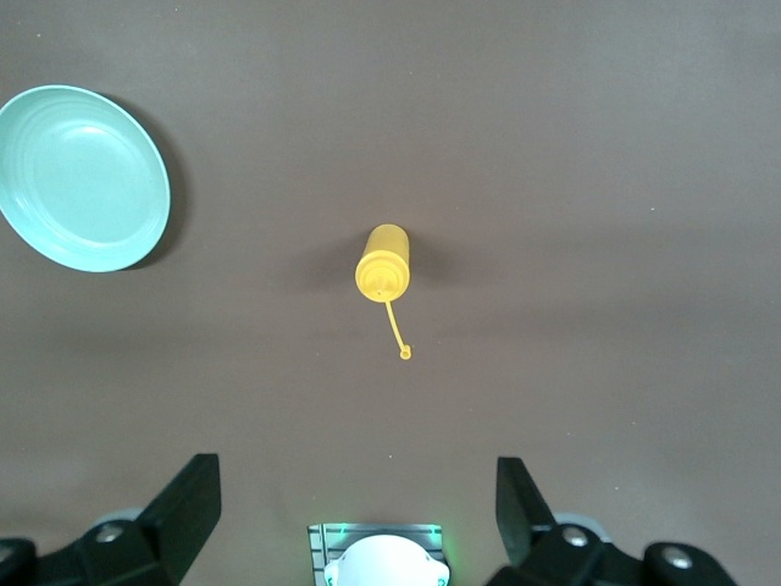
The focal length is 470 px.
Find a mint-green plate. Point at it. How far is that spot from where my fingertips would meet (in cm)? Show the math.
Where the fingertips would meet: pixel (362, 467), depth ≈ 16.4 cm
Mint-green plate: pixel (86, 192), depth ≈ 53.2 cm
Ahead = object depth − fingertip depth = 53.2 − 16.4 = 36.8 cm
Right of the fingertips ≈ -33.9 cm
Down from the fingertips ≈ -17.7 cm
Straight-line distance = √(ahead² + right² + down²) = √(36.8² + (-33.9)² + (-17.7)²) = 53.1 cm
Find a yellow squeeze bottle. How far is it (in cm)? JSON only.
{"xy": [383, 267], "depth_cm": 40.6}
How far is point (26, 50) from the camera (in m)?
0.490
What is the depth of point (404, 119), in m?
0.500
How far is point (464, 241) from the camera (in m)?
0.542
